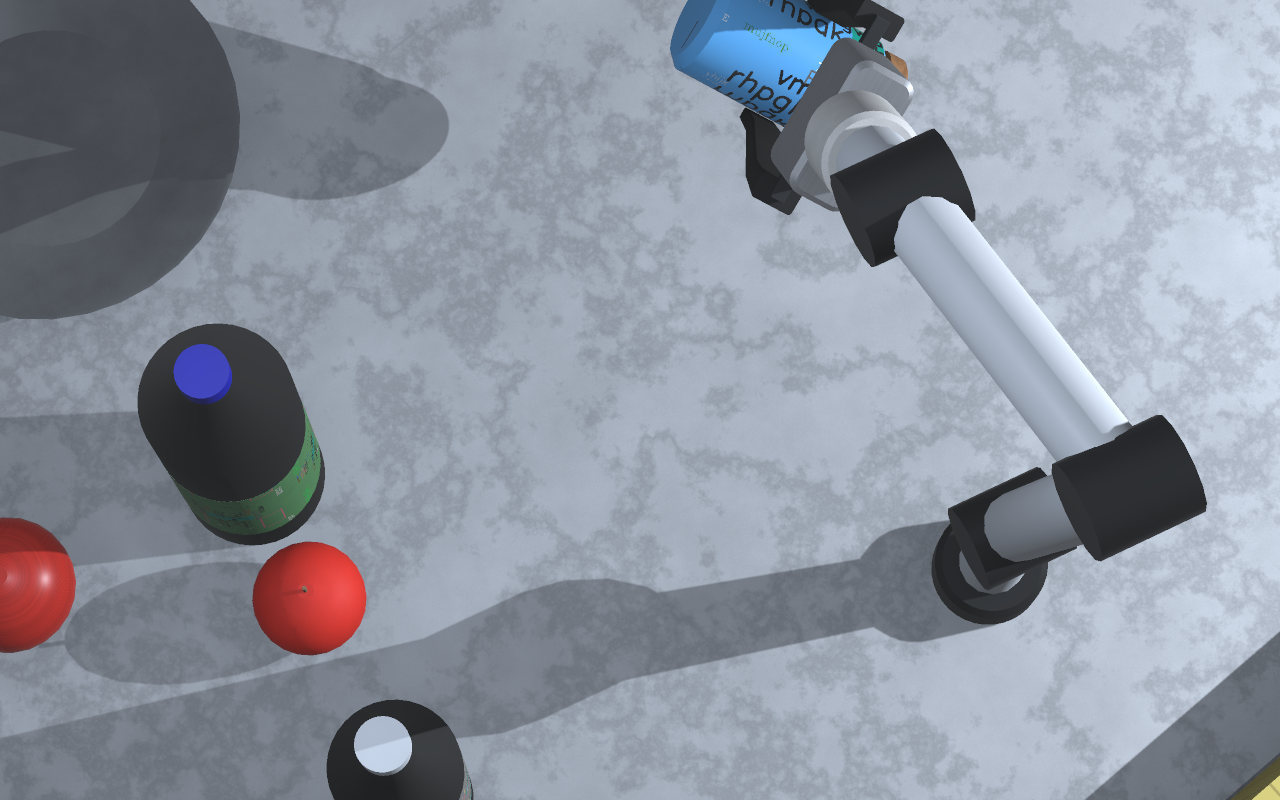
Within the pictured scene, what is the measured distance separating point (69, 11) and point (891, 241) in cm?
70.7

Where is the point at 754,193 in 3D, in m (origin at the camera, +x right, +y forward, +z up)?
(0.064, 2.142, 0.115)

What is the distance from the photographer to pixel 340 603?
2300 mm

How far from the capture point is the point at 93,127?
2413 mm

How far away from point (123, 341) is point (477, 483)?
238 mm

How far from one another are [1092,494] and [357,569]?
63.0 centimetres

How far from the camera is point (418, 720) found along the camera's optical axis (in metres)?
2.133

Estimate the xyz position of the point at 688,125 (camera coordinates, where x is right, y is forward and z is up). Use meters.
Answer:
(0.031, 2.420, 0.173)

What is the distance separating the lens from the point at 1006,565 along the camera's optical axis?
219.2 cm

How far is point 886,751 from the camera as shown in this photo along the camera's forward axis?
2.343 metres

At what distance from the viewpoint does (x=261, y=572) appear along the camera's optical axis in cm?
231.5

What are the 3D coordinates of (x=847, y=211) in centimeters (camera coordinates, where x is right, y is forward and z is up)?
(10.6, 195.7, 9.6)

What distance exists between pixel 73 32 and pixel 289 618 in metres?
0.412

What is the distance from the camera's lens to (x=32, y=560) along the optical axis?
90.19 inches

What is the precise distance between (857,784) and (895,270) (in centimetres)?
32.2

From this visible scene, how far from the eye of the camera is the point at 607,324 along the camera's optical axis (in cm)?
239.4

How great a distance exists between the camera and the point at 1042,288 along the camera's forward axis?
240.1cm

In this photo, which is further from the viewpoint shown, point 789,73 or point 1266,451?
point 1266,451

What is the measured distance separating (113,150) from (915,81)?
1.661 ft

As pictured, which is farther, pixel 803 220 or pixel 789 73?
pixel 803 220
